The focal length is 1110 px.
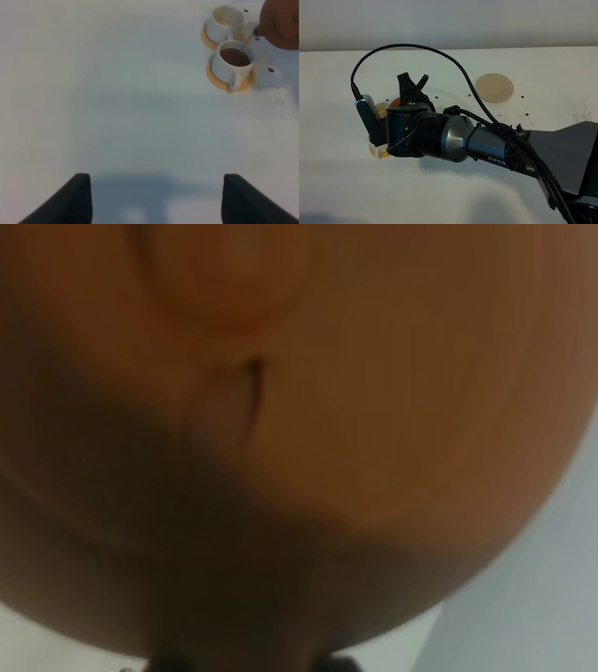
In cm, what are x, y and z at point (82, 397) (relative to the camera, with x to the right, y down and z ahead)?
(-2.4, -0.6, 12.2)

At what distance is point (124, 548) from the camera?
4.89 inches

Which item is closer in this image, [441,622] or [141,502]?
[141,502]

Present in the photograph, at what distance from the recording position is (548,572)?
489 mm

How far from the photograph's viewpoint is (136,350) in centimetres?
12.3

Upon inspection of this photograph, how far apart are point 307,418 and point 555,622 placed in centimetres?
38.7

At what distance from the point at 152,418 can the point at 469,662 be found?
0.413m

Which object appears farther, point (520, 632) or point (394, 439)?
point (520, 632)

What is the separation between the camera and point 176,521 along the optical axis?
4.86 inches

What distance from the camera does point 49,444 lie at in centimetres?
12.3

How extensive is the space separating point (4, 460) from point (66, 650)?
18.5 cm

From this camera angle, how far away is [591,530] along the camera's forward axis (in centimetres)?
47.7

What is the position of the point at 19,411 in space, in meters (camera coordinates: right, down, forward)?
(-0.031, -0.004, 0.123)

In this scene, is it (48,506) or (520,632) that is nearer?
(48,506)

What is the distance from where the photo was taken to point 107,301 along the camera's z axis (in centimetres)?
12.3

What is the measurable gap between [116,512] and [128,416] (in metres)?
0.011

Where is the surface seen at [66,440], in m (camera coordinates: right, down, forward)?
(-0.026, -0.001, 0.123)

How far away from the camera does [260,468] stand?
12.3 cm

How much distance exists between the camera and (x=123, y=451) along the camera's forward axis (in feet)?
0.403
